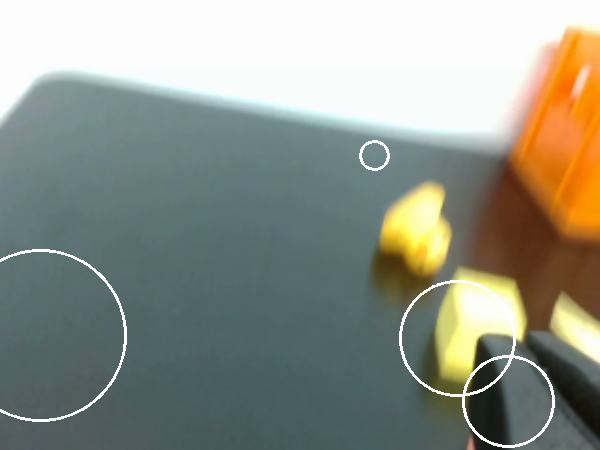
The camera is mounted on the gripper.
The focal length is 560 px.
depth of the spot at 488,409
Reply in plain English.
Relative to the camera, the spot at 488,409 sits at a depth of 10.1 cm.

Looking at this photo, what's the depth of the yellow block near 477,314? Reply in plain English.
From the lens, the yellow block near 477,314 is about 31.9 cm away.

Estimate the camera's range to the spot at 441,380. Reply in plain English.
The spot at 441,380 has a depth from the camera of 32.3 cm.

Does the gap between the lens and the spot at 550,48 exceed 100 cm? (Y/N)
N

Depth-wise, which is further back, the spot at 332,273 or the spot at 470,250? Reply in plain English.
Between the spot at 332,273 and the spot at 470,250, the one lying at greater depth is the spot at 470,250.

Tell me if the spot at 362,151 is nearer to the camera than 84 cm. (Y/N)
Y

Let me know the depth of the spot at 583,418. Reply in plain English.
From the viewpoint of this photo, the spot at 583,418 is 8.6 cm away.

